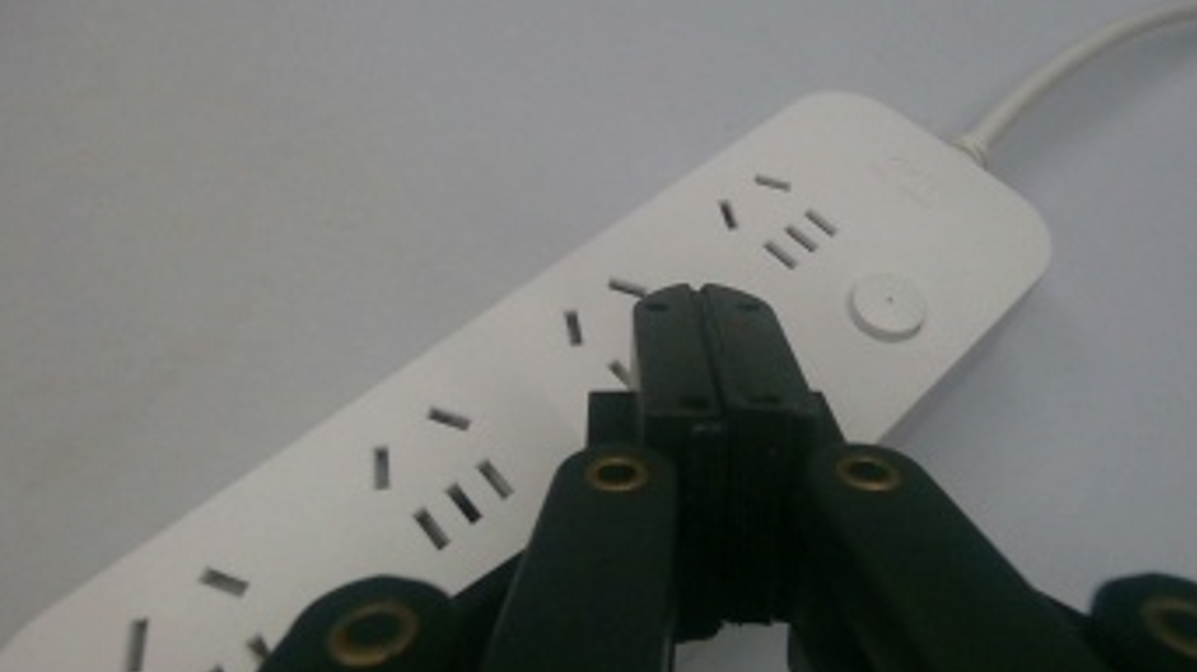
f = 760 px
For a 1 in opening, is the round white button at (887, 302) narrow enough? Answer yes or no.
Yes.
